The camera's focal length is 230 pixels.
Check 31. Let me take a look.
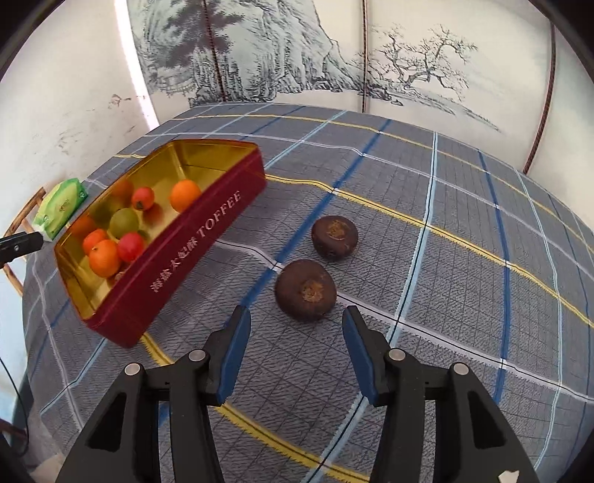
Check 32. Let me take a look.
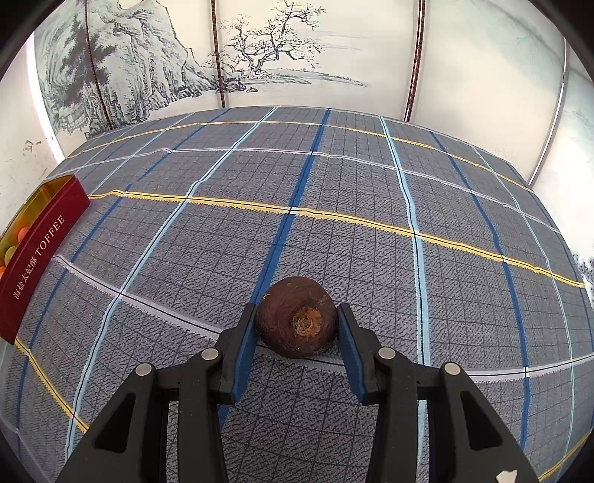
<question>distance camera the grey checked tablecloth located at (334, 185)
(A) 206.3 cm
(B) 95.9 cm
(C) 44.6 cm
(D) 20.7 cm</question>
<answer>(D) 20.7 cm</answer>
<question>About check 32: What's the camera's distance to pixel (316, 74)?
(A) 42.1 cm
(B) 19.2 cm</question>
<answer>(A) 42.1 cm</answer>
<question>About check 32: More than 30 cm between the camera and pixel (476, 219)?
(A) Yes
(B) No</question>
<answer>(B) No</answer>
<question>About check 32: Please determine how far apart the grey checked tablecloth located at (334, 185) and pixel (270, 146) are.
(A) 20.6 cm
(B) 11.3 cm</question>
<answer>(B) 11.3 cm</answer>
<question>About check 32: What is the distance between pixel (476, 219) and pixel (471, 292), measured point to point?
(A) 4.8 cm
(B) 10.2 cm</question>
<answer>(B) 10.2 cm</answer>
